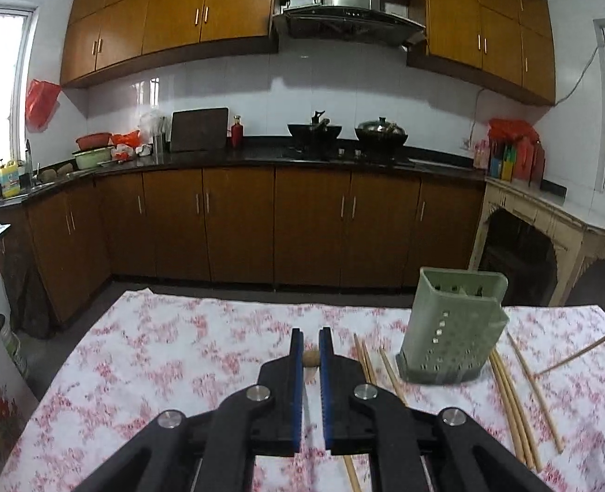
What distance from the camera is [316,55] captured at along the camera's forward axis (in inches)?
64.49

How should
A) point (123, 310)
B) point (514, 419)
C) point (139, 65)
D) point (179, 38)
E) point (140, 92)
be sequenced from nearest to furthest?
point (514, 419) < point (123, 310) < point (179, 38) < point (139, 65) < point (140, 92)

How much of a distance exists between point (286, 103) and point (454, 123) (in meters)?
1.224

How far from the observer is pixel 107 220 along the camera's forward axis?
1.485 metres

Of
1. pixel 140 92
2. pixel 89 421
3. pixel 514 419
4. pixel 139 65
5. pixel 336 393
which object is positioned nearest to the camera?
pixel 336 393

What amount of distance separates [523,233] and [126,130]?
9.593 feet

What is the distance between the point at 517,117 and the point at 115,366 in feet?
9.014

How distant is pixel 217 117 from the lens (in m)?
1.766

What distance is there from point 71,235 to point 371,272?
1.758 m

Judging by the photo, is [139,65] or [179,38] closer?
[179,38]

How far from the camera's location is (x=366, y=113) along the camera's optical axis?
1784 mm

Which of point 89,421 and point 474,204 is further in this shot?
point 474,204

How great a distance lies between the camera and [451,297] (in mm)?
273

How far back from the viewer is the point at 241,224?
59.41 inches

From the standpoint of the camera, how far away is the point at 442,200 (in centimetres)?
143.2

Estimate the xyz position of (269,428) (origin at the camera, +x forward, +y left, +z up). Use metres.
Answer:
(0.066, 0.009, -0.049)

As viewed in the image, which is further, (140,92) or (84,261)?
(140,92)

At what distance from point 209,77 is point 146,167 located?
0.844m

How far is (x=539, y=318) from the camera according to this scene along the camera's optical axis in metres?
0.450

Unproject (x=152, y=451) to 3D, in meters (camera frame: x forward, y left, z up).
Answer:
(0.051, 0.039, -0.051)

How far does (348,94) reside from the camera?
68.51 inches

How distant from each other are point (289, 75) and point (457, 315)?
190.0 centimetres

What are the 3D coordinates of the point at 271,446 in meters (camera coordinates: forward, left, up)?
(0.062, 0.009, -0.053)
